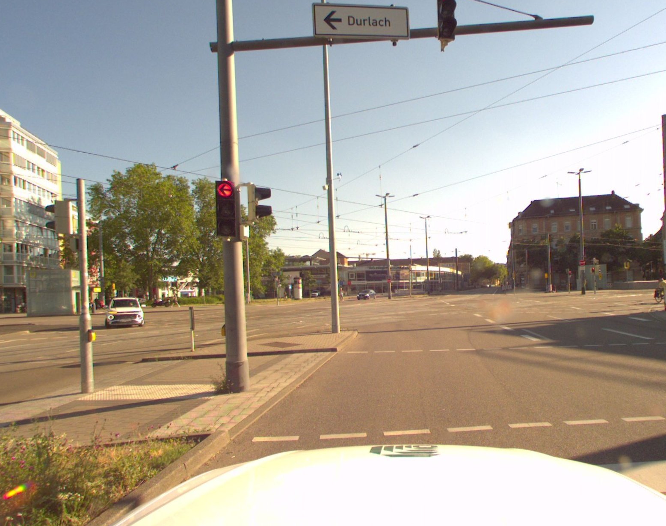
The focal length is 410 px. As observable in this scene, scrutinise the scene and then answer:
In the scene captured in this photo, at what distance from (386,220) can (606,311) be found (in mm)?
36425

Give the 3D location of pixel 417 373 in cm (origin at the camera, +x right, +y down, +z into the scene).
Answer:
(159, 199, 738)

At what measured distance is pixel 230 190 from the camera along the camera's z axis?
646 centimetres

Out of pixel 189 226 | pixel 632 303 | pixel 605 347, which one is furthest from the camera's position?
pixel 189 226

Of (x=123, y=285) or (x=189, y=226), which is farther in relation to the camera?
(x=189, y=226)

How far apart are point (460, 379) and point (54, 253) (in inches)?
2877

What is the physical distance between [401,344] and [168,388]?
6144 mm

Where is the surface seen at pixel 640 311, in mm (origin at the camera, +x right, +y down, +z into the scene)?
(16444, 2503, 19781)

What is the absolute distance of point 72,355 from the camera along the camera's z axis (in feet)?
41.4

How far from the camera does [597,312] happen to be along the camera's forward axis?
20.0 meters

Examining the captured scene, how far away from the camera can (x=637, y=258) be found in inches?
2697

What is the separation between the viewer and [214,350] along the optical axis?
11.1 m

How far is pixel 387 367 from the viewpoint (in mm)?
8081

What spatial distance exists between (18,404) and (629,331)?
15.8 m

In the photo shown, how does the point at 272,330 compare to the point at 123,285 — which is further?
the point at 123,285

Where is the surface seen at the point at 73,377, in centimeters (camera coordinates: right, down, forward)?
(-511, 230, 921)

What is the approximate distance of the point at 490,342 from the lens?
11.1m

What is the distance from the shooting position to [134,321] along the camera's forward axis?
23383mm

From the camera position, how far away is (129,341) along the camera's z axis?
15.9 metres

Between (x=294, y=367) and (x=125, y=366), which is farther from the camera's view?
(x=125, y=366)

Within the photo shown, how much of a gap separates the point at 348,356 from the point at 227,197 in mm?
4780

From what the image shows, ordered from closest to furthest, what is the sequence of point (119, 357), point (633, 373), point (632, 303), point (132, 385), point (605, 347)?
point (633, 373)
point (132, 385)
point (605, 347)
point (119, 357)
point (632, 303)

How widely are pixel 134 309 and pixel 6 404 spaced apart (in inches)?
668
